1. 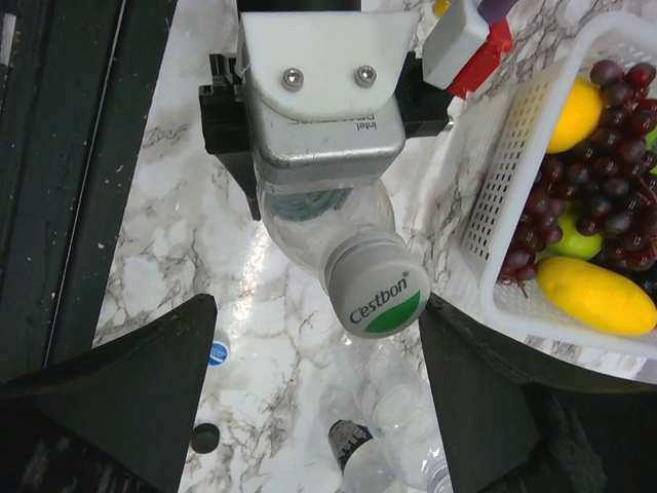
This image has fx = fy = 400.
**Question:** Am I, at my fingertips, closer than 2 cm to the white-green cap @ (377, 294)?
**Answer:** no

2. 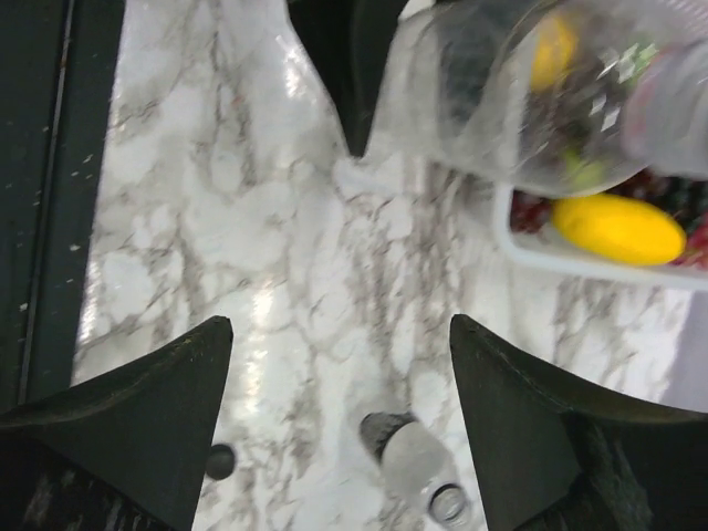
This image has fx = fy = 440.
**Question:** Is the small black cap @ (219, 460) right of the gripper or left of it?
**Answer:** left

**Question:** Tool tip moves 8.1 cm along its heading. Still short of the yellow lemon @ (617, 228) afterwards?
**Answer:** yes

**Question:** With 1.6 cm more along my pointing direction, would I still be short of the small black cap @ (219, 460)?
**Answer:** yes

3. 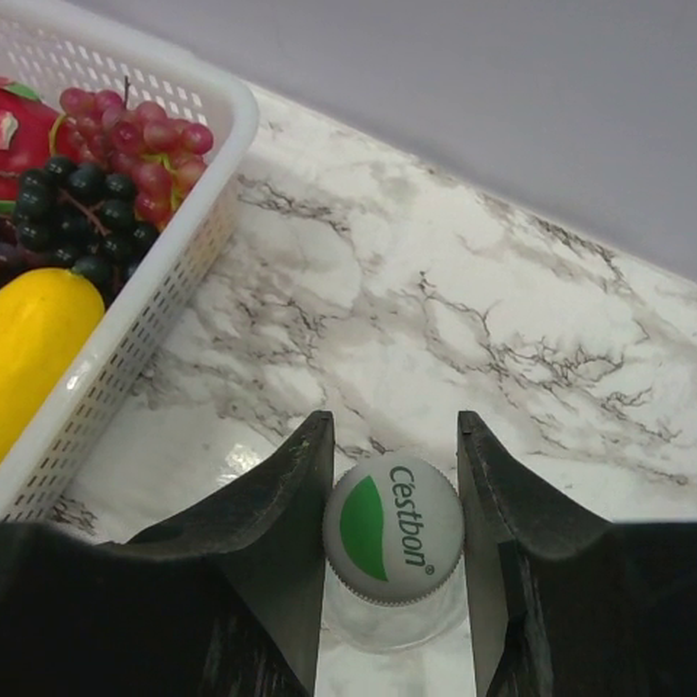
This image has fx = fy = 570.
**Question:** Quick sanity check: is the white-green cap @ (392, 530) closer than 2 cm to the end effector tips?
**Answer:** no

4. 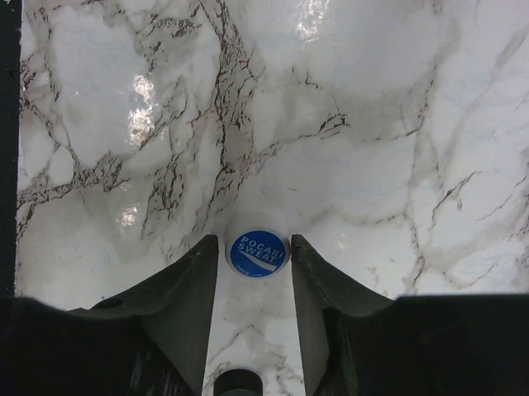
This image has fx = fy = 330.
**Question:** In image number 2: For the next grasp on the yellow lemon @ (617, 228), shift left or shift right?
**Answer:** right

